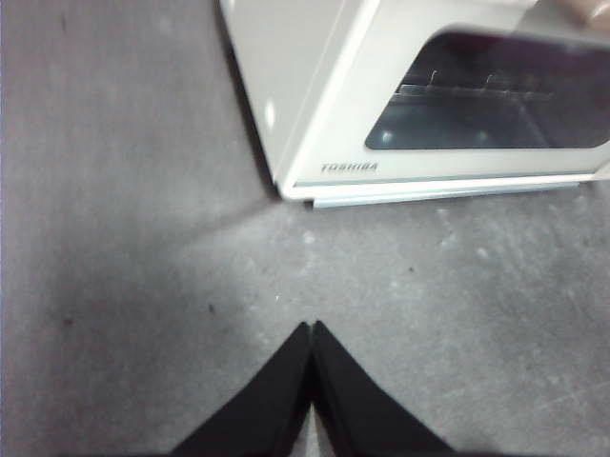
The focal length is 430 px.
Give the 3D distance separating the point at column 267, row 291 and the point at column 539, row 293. 22.2 centimeters
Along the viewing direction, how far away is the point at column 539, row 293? 34.7 centimeters
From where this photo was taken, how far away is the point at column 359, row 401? 8.8 centimeters
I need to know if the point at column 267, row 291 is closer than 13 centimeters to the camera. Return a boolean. false
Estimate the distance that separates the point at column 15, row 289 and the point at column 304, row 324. 18.6 centimeters
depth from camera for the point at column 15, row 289 23.1 centimeters
